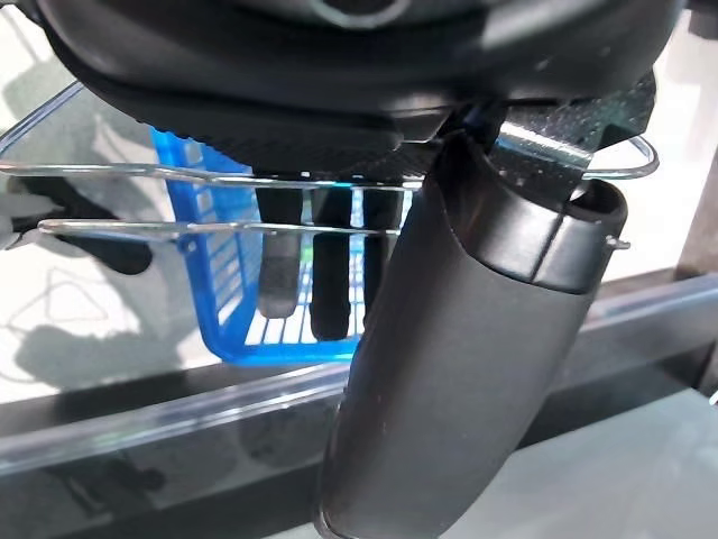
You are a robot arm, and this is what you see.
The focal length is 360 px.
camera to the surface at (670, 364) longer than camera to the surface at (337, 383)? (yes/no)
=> yes
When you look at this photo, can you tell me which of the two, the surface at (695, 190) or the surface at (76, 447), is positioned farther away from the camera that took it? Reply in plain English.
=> the surface at (695, 190)
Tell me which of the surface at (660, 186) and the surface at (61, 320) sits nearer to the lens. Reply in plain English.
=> The surface at (61, 320) is closer.
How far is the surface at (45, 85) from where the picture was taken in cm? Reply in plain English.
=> It's 47.5 cm away.
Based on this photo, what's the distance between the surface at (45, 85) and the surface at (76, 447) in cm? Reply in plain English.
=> Somewhere around 48.3 cm.
